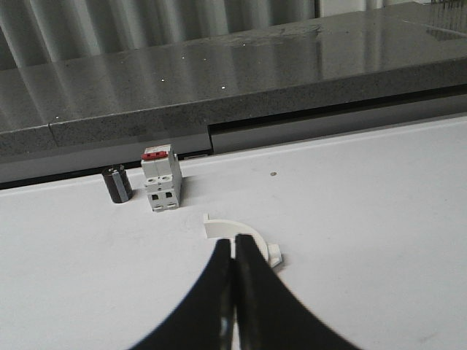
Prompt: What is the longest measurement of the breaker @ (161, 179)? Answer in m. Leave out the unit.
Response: 0.083

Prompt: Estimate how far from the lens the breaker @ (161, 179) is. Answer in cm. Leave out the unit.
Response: 44.9

